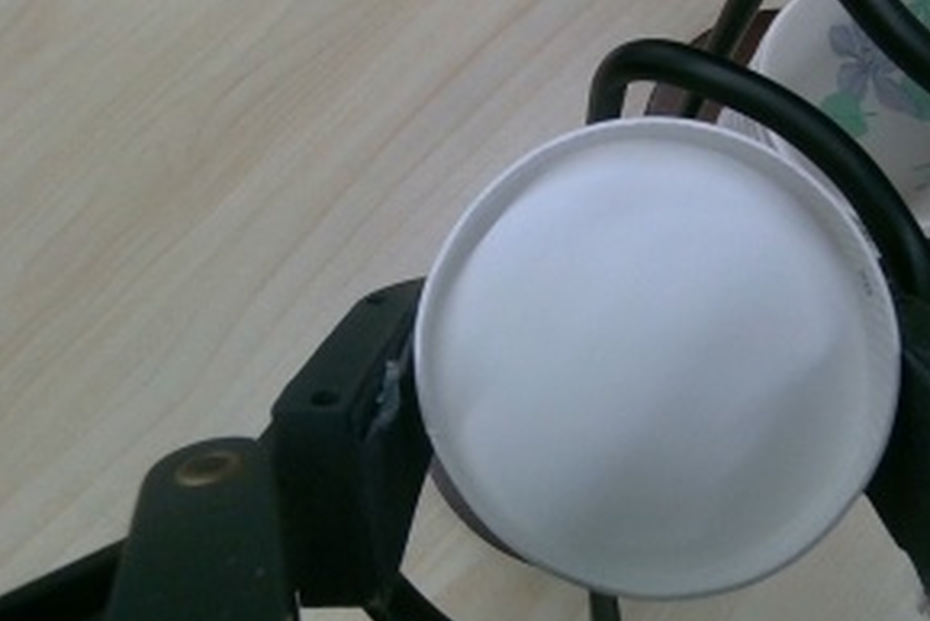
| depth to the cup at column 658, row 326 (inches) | 3.1 |
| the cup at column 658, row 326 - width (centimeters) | 5.4 |
